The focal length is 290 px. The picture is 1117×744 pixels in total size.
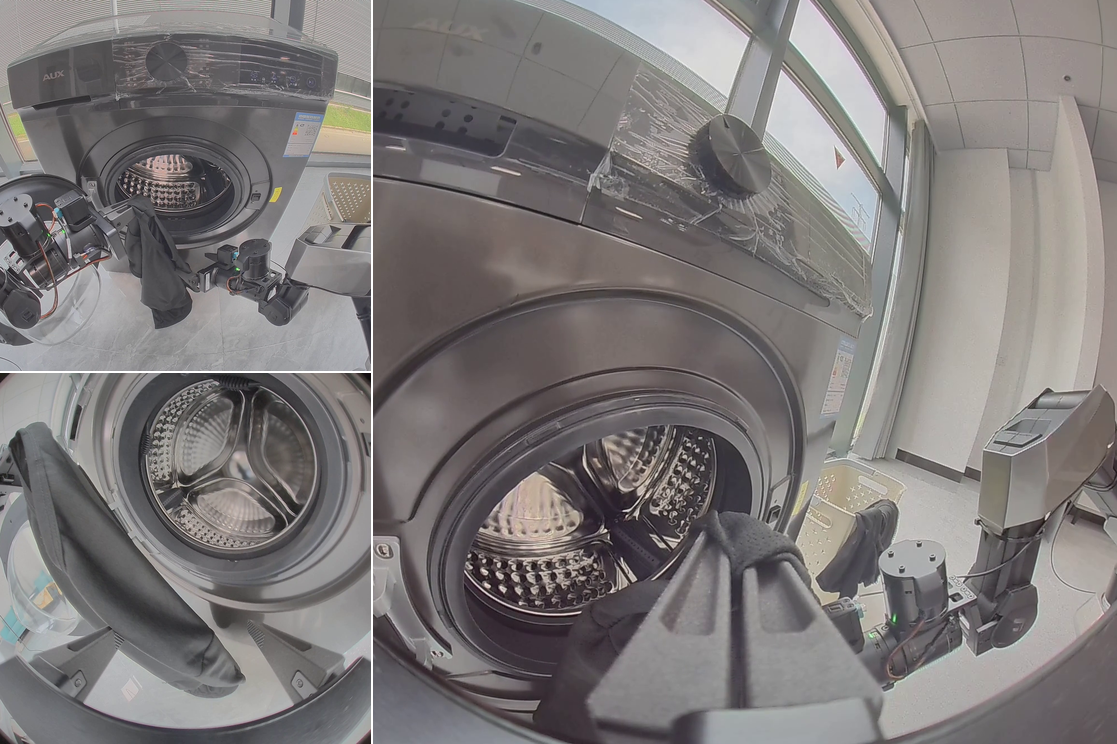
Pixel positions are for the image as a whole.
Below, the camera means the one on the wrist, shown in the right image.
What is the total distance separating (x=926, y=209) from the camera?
1939 millimetres

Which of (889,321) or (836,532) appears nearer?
(836,532)

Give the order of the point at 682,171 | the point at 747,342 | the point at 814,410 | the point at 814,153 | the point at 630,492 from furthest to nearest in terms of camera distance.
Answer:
1. the point at 814,153
2. the point at 630,492
3. the point at 814,410
4. the point at 747,342
5. the point at 682,171

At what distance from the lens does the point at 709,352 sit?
0.218 meters

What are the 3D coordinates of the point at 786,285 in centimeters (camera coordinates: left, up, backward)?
(-3.6, 7.5, -24.5)

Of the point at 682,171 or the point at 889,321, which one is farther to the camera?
the point at 889,321

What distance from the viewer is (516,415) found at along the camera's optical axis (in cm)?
12.9

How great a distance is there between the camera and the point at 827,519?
25.38 inches

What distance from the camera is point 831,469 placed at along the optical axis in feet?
3.169

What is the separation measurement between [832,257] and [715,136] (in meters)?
0.182

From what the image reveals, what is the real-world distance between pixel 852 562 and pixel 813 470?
0.381 m

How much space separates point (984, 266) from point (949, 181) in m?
0.824

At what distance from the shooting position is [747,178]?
0.166 metres

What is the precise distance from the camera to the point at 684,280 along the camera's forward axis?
0.174 metres

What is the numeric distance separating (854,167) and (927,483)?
2.155 meters

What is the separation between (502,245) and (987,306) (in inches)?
100.27

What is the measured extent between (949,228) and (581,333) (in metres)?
2.704

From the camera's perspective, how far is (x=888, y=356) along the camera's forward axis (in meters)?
1.966

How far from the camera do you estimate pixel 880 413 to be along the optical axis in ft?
6.548

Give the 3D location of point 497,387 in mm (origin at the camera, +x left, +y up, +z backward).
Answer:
(126, -8, -119)

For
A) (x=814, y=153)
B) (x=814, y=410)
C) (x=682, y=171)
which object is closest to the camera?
(x=682, y=171)

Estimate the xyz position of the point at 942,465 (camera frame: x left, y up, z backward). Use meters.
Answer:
(-1.530, -0.719, -1.951)

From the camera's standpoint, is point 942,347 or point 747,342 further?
point 942,347
